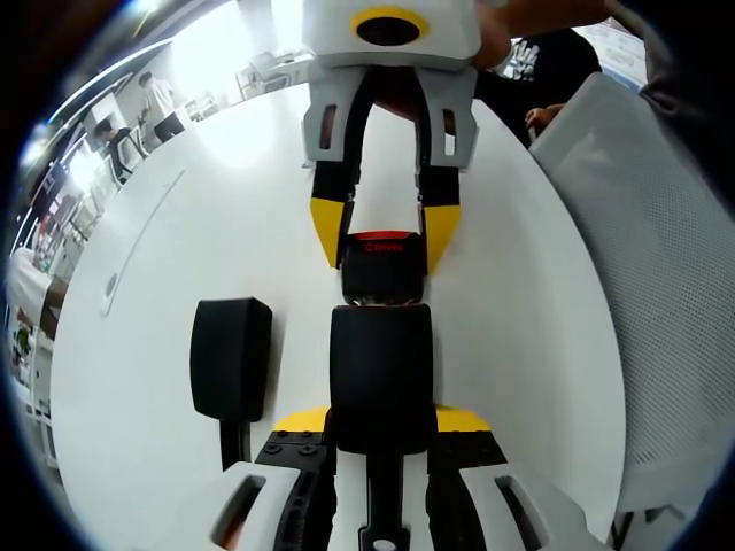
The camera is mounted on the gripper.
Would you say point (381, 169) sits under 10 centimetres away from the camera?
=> No
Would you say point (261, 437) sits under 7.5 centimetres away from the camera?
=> No
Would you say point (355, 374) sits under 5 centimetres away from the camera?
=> No
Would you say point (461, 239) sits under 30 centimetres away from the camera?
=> Yes
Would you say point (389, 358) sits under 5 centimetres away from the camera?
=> No
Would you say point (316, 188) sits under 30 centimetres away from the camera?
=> Yes
